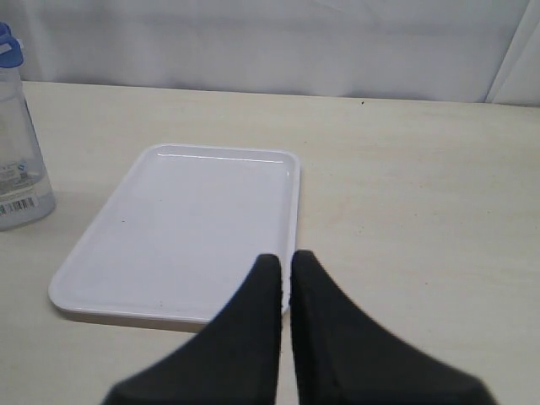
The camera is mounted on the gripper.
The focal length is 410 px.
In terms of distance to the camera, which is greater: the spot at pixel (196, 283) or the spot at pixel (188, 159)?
the spot at pixel (188, 159)
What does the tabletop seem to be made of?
Light wood or a wood-look surface
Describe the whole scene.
A shallow white tray with rounded corners sits on a pale tabletop, and it looks empty. At the left edge is part of a clear bottle with a blue cap and a barcode on its label. The dark fingers of a gripper reach in from the bottom, and there is a plain whitish backdrop behind the table.
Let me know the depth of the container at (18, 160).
39.8 cm
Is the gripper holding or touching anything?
No, it seems to be holding nothing
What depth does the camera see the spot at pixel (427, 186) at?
50.9 cm
